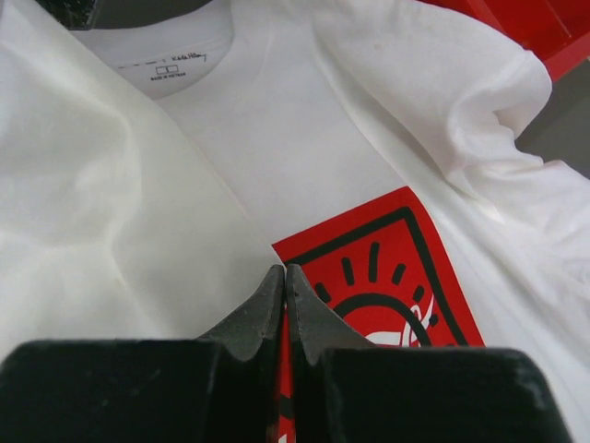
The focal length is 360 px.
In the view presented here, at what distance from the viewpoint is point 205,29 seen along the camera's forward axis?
207mm

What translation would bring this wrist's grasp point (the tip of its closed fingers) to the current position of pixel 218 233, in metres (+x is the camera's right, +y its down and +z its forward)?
(-0.031, -0.016, 0.016)

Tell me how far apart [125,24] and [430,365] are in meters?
0.231

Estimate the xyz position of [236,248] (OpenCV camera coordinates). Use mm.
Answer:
(-27, 11, 165)

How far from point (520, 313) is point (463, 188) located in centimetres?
9.5

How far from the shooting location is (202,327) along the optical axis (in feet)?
0.511

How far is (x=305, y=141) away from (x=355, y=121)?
4.0 centimetres

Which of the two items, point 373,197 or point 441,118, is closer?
point 441,118

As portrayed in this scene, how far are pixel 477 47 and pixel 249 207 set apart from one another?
0.491ft

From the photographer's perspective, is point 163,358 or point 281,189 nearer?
point 163,358

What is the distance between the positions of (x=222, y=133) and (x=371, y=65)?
0.099 meters

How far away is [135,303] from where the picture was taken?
154mm

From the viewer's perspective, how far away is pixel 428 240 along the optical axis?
228 millimetres

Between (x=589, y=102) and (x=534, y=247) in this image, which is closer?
(x=534, y=247)

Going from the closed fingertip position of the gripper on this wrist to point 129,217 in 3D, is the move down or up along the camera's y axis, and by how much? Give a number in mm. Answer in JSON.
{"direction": "up", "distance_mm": 23}

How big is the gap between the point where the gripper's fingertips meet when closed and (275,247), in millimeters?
46

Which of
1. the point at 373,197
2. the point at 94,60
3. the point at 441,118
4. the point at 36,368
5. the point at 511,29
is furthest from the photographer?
the point at 511,29

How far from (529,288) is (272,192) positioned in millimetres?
180

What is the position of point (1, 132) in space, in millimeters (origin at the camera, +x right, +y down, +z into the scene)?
(-111, -35, 135)

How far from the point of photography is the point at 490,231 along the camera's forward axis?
0.782 ft

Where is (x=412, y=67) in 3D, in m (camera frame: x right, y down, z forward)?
(0.067, -0.090, 0.205)

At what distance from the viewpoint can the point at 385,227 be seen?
222 millimetres

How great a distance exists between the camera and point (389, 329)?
20.7 centimetres

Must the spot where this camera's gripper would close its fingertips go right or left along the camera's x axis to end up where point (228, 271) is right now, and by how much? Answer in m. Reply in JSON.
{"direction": "left", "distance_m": 0.026}

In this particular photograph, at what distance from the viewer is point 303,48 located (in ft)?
0.762

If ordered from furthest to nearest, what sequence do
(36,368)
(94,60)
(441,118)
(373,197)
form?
(373,197), (441,118), (94,60), (36,368)

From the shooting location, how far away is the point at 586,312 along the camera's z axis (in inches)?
8.96
